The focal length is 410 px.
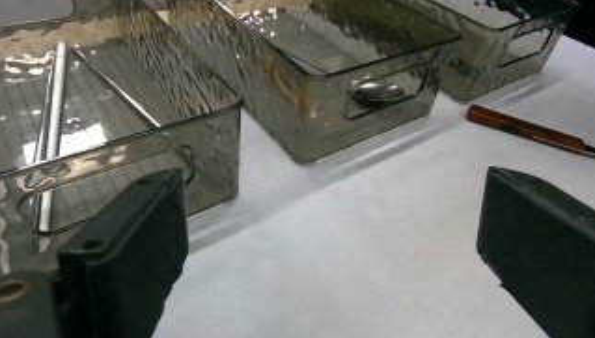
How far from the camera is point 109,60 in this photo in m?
0.384

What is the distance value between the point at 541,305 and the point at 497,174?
2.8cm

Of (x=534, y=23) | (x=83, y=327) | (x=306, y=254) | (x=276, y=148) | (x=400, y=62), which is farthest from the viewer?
(x=534, y=23)

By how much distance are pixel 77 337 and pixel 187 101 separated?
0.253 metres

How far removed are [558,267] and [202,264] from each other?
196 millimetres

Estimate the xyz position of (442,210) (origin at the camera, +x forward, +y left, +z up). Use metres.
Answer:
(0.285, -0.103, -0.029)

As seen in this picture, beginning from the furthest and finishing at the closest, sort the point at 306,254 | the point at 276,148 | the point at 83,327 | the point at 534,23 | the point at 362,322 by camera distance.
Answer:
the point at 534,23 → the point at 276,148 → the point at 306,254 → the point at 362,322 → the point at 83,327

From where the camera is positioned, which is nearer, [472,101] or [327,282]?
[327,282]

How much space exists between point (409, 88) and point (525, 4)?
0.723ft

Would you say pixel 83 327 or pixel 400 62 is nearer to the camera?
pixel 83 327

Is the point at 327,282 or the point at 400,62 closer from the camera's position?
the point at 327,282

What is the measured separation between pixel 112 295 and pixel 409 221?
23.5cm

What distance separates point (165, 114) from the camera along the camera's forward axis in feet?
1.087

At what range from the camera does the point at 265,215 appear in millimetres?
268

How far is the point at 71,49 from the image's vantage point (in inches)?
15.33

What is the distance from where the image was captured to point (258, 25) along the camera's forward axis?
477 mm

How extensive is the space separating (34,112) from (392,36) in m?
0.313

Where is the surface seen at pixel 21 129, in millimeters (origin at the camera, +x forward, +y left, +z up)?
(304, 208, 29)

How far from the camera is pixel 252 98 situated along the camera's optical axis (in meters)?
0.329

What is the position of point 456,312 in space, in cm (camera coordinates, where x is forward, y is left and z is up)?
(22.8, -9.0, -8.1)

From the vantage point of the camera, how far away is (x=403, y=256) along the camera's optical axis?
253 millimetres

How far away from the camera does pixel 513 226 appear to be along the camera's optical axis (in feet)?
0.284

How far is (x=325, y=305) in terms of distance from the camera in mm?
225
